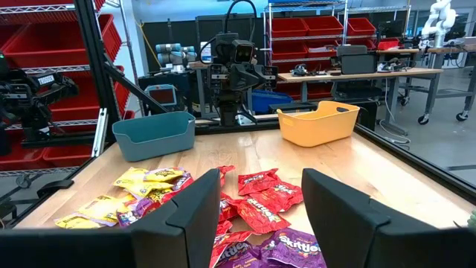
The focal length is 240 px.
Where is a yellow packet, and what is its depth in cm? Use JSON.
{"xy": [162, 174], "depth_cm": 47.5}
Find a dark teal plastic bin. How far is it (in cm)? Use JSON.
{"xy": [154, 130], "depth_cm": 69.4}
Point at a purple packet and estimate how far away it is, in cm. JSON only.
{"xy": [291, 249], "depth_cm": 28.6}
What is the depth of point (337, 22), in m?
2.966
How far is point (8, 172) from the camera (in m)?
0.894
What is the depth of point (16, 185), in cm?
186.2
